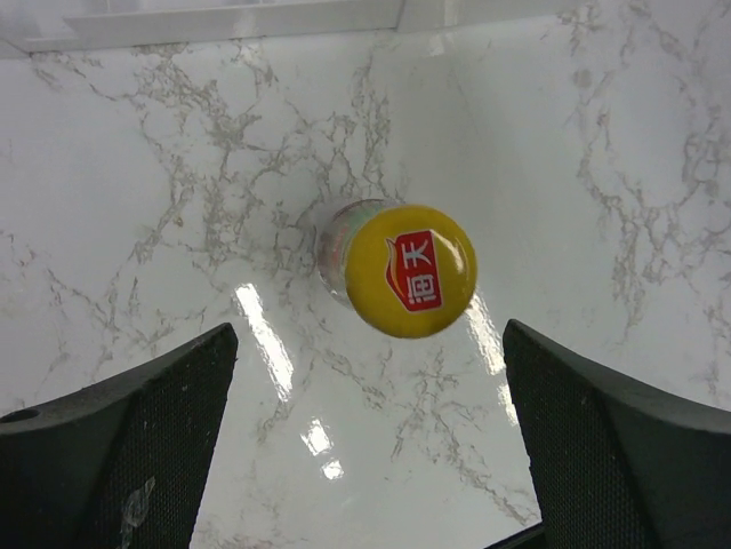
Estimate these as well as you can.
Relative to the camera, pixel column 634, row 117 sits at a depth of 30.3 centimetres.
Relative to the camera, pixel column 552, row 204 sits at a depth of 30.3 centimetres.
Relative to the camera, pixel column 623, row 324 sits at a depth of 31.5 centimetres.
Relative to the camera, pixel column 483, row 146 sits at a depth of 29.6 centimetres.
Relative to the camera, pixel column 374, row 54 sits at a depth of 28.5 centimetres.
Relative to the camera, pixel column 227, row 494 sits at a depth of 30.2 centimetres.
